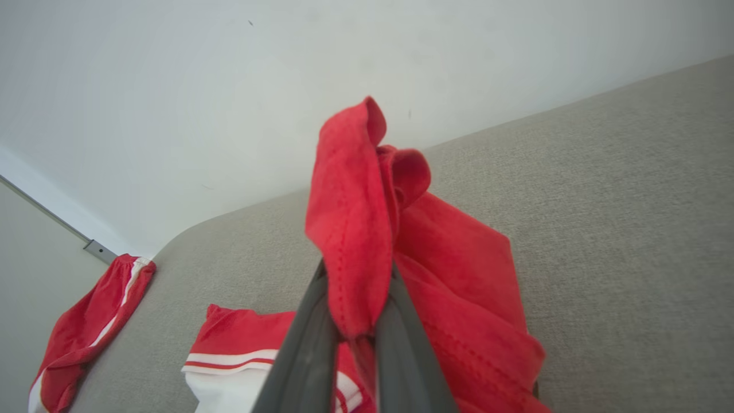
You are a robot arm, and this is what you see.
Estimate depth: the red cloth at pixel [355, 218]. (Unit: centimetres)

8.0

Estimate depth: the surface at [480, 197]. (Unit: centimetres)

25.6

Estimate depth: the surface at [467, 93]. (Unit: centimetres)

45.2

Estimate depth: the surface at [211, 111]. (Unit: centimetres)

57.0

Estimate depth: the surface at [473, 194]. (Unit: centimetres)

26.3

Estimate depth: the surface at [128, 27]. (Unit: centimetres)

48.6

